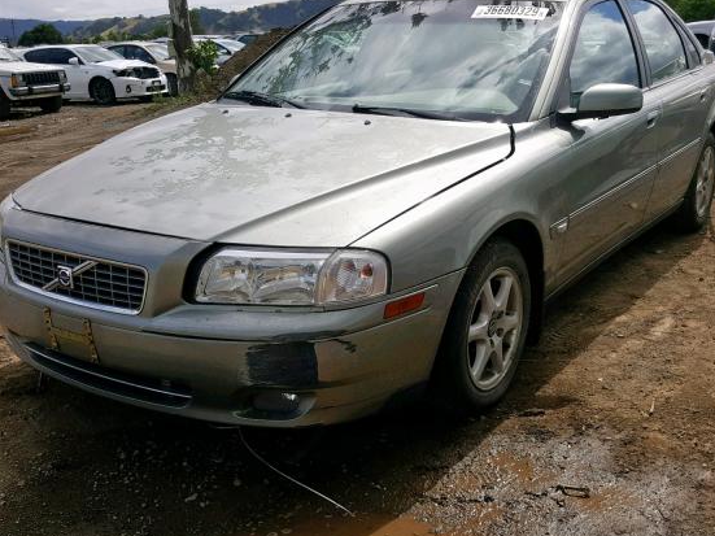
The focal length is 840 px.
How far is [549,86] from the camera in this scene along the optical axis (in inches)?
141

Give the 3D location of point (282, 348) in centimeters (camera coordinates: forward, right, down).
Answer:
(251, -23, 24)

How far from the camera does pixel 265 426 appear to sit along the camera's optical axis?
8.65 feet

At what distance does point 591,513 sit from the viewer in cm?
269

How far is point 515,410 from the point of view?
3359 millimetres

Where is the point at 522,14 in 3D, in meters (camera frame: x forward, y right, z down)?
(3.88, 0.76, -1.17)

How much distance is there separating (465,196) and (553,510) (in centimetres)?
109

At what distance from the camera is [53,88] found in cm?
1803

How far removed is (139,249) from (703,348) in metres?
2.67

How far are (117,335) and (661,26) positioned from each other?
3926 mm

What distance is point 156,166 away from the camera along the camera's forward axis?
3.16 metres

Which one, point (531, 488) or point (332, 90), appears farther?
point (332, 90)

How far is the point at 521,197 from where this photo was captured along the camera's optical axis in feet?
10.6

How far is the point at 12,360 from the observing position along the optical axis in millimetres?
3925

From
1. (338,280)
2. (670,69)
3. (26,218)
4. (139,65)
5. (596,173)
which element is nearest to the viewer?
(338,280)

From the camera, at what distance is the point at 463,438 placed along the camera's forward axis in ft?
10.4

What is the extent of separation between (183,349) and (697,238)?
4226 millimetres

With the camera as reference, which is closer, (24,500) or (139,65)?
(24,500)

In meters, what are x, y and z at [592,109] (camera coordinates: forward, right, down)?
(3.54, 0.99, -0.67)

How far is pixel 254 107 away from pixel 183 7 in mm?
12894

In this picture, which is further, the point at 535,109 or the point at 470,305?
the point at 535,109

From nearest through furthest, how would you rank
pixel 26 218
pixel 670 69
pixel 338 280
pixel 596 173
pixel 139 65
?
pixel 338 280, pixel 26 218, pixel 596 173, pixel 670 69, pixel 139 65

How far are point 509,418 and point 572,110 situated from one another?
1.35 metres
